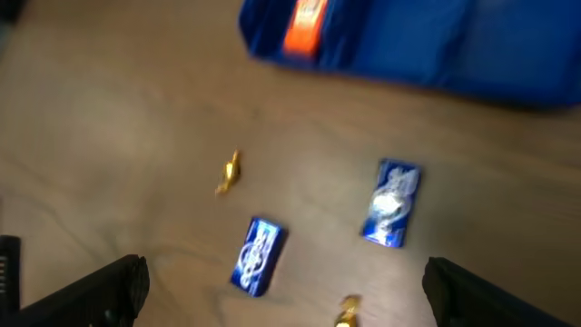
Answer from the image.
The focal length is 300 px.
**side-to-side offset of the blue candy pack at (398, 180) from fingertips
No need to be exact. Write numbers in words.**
nine centimetres to the right

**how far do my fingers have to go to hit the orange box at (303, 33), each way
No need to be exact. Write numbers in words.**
one centimetre to the right, five centimetres up, twenty-six centimetres forward

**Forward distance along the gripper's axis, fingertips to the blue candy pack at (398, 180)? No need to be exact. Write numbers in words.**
fifteen centimetres

